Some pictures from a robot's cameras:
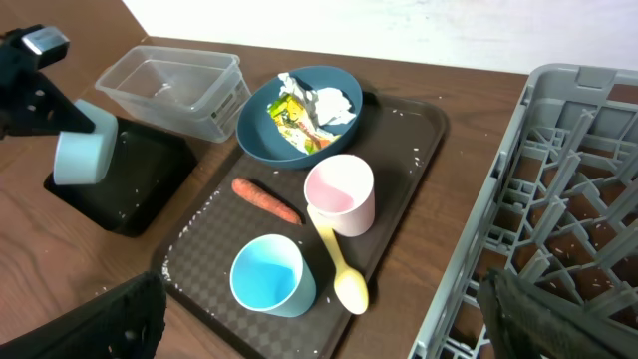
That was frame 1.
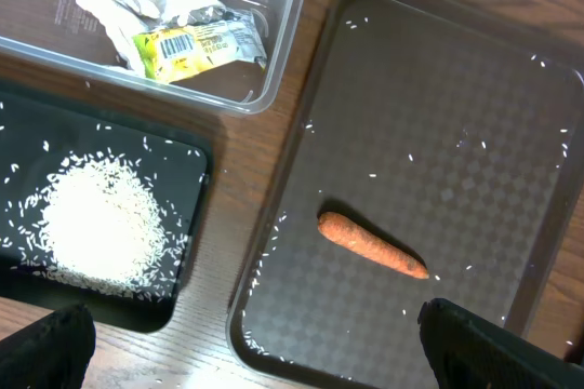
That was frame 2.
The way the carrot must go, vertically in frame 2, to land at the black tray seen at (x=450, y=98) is up.
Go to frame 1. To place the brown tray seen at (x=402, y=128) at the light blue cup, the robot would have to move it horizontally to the left in the image.
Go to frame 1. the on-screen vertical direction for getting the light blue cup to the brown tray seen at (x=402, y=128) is up
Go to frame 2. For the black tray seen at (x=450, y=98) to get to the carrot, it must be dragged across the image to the left.
